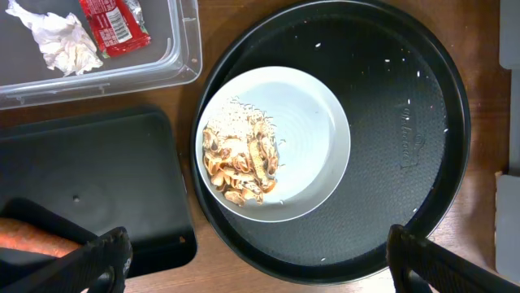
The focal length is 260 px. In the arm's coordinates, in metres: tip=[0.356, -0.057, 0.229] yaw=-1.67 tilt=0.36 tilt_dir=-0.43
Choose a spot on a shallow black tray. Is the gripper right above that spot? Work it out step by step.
Shallow black tray: pixel (91, 167)
Spot straight below the gripper: (236, 153)
Error right in the picture ≈ -0.169 m
Error up in the picture ≈ -0.018 m
Picture right, in the arm's axes = (cos(yaw), sin(yaw)) = (cos(-1.67), sin(-1.67)) = (-0.099, -0.995)
Picture up, in the arm's axes = (-sin(yaw), cos(yaw)) = (0.995, -0.099)
Move = error right * picture right + error up * picture up = -0.169 * (-0.099, -0.995) + (-0.018) * (0.995, -0.099) = (-0.001, 0.170) m
Target = tip + move = (0.356, -0.057) + (-0.001, 0.170) = (0.355, 0.113) m
Distance to move = sqrt((-0.001)^2 + 0.170^2) = 0.170 m
Lined up (within 0.02 m)? 0.170 >= 0.02, so no
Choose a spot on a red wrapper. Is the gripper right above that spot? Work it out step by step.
Red wrapper: pixel (122, 36)
Spot straight below the gripper: (236, 153)
Error right in the picture ≈ -0.124 m
Error up in the picture ≈ 0.128 m
Picture right, in the arm's axes = (cos(yaw), sin(yaw)) = (cos(-1.67), sin(-1.67)) = (-0.099, -0.995)
Picture up, in the arm's axes = (-sin(yaw), cos(yaw)) = (0.995, -0.099)
Move = error right * picture right + error up * picture up = -0.124 * (-0.099, -0.995) + 0.128 * (0.995, -0.099) = (0.140, 0.111) m
Target = tip + move = (0.356, -0.057) + (0.140, 0.111) = (0.496, 0.054) m
Distance to move = sqrt(0.140^2 + 0.111^2) = 0.179 m
Lined up (within 0.02 m)? 0.179 >= 0.02, so no
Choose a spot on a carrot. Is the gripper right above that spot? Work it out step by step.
Carrot: pixel (22, 237)
Spot straight below the gripper: (236, 153)
Error right in the picture ≈ -0.233 m
Error up in the picture ≈ -0.091 m
Picture right, in the arm's axes = (cos(yaw), sin(yaw)) = (cos(-1.67), sin(-1.67)) = (-0.099, -0.995)
Picture up, in the arm's axes = (-sin(yaw), cos(yaw)) = (0.995, -0.099)
Move = error right * picture right + error up * picture up = -0.233 * (-0.099, -0.995) + (-0.091) * (0.995, -0.099) = (-0.067, 0.241) m
Target = tip + move = (0.356, -0.057) + (-0.067, 0.241) = (0.289, 0.184) m
Distance to move = sqrt((-0.067)^2 + 0.241^2) = 0.250 m
Lined up (within 0.02 m)? 0.250 >= 0.02, so no
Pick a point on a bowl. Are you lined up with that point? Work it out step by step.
Bowl: pixel (282, 90)
Spot straight below the gripper: (236, 153)
Error right in the picture ≈ 0.056 m
Error up in the picture ≈ 0.076 m
Picture right, in the arm's axes = (cos(yaw), sin(yaw)) = (cos(-1.67), sin(-1.67)) = (-0.099, -0.995)
Picture up, in the arm's axes = (-sin(yaw), cos(yaw)) = (0.995, -0.099)
Move = error right * picture right + error up * picture up = 0.056 * (-0.099, -0.995) + 0.076 * (0.995, -0.099) = (0.070, -0.063) m
Target = tip + move = (0.356, -0.057) + (0.070, -0.063) = (0.426, -0.120) m
Distance to move = sqrt(0.070^2 + (-0.063)^2) = 0.094 m
Lined up (within 0.02 m)? 0.094 >= 0.02, so no
